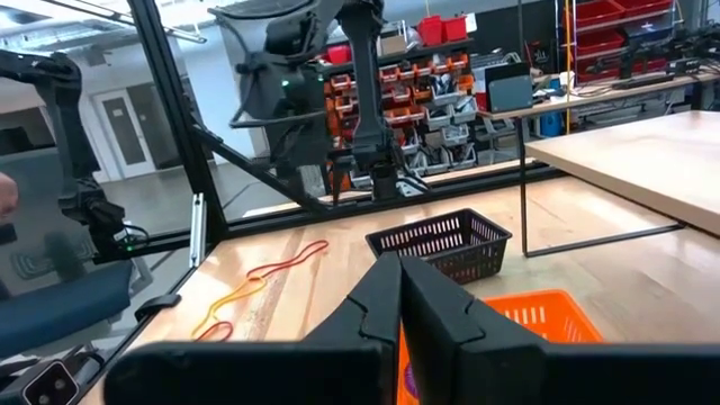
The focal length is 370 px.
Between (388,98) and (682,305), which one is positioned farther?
(388,98)

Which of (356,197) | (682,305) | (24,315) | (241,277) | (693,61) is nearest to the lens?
(682,305)

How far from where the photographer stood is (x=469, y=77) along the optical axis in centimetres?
219.3

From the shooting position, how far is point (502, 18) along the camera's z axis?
3.486 metres

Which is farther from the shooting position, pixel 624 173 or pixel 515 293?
pixel 515 293

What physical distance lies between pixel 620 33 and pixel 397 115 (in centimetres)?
280.3

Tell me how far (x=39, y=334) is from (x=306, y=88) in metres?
1.533

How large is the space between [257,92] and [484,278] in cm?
35.7

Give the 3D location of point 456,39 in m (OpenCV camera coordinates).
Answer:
(0.533, -0.928, 2.056)

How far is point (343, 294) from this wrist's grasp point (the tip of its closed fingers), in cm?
39.0

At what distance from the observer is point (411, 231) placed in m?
0.513

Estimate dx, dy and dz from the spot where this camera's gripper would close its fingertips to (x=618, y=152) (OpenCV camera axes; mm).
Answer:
(228, -67, 229)

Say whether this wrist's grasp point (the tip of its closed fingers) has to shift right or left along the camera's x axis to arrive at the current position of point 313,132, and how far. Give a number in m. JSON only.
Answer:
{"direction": "left", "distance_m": 0.073}

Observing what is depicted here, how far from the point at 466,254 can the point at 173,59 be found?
0.632 metres

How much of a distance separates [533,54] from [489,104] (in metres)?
1.911

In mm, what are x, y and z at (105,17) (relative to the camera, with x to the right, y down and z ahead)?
(-2347, -1707, 3310)

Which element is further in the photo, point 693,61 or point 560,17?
point 560,17

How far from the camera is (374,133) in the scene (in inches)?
26.88

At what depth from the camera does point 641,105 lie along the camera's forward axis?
10.438ft

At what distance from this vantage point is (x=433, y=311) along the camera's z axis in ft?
0.223

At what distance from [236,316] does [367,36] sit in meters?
0.517

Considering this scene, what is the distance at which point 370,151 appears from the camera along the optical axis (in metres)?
0.685

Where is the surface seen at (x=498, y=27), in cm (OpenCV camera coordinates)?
(132.2, -170.4, 350.5)

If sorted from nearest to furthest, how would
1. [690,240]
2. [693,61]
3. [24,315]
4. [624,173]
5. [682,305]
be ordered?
[624,173] → [682,305] → [690,240] → [24,315] → [693,61]

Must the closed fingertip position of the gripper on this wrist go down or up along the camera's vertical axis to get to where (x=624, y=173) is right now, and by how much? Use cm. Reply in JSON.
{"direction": "up", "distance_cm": 4.3}

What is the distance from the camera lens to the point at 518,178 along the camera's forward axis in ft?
2.380

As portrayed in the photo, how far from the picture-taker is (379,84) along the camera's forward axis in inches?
26.87
